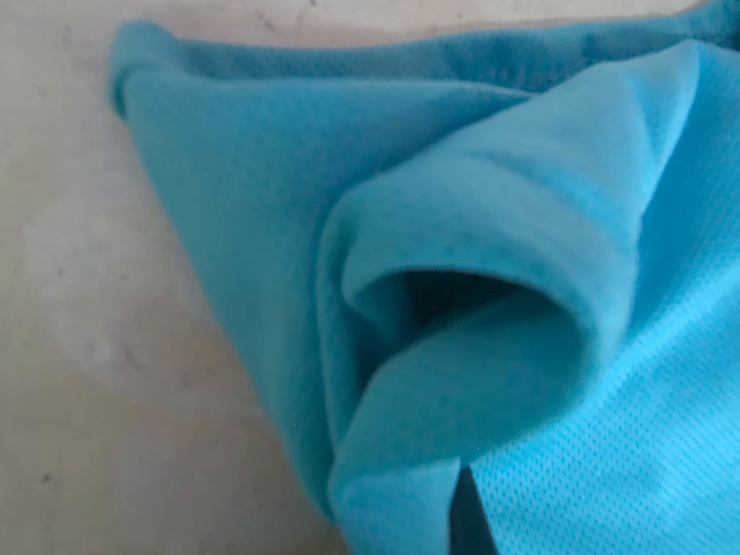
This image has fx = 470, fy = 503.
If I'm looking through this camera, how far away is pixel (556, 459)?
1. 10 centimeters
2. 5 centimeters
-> 1
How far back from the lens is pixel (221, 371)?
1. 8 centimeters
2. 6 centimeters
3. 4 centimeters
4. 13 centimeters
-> 1
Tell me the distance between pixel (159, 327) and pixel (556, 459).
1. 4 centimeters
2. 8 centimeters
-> 2
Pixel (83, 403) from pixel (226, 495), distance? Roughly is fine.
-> 3 centimeters
